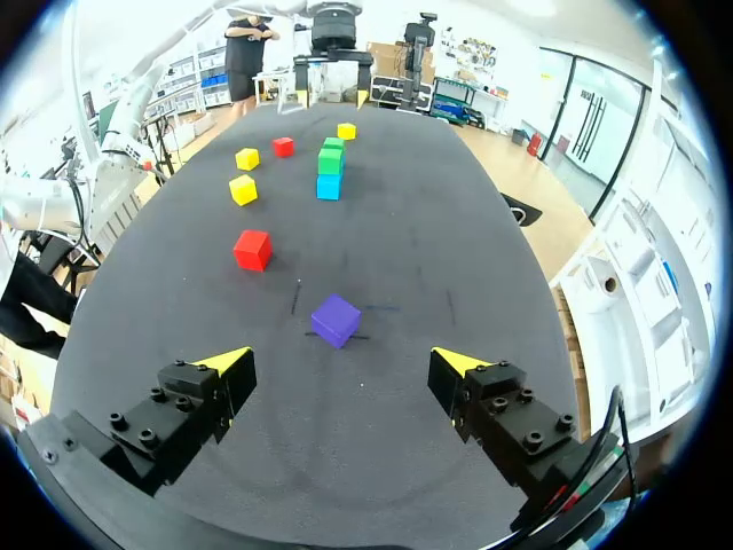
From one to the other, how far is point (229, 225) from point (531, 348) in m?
0.401

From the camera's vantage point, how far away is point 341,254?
270mm

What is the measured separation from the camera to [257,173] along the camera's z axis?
381 mm

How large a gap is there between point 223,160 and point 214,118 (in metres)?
4.078

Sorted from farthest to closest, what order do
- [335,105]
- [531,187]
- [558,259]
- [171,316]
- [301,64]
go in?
[531,187] > [558,259] > [335,105] > [301,64] > [171,316]

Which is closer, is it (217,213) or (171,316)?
(171,316)

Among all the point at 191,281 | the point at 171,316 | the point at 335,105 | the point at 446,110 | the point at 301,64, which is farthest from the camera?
the point at 446,110

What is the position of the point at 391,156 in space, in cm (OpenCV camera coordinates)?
(7.7, -22.1, 44.1)

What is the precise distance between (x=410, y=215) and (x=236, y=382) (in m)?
0.294

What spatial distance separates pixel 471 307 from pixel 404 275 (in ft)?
0.266

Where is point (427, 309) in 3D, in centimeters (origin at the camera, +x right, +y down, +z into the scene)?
(7.5, 4.2, 23.1)

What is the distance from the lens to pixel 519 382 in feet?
0.206

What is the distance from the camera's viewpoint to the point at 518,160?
2557 mm

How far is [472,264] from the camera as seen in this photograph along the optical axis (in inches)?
10.70

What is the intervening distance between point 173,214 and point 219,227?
0.377 feet

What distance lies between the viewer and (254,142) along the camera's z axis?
0.473m

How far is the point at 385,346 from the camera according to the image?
0.206 meters

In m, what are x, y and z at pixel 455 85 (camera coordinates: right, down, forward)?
(1.661, -2.941, 2.814)

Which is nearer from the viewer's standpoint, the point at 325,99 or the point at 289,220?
the point at 289,220

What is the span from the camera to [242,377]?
91 millimetres

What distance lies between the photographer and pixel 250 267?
0.807ft

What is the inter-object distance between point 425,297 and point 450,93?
4231 millimetres

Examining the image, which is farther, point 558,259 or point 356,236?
point 558,259
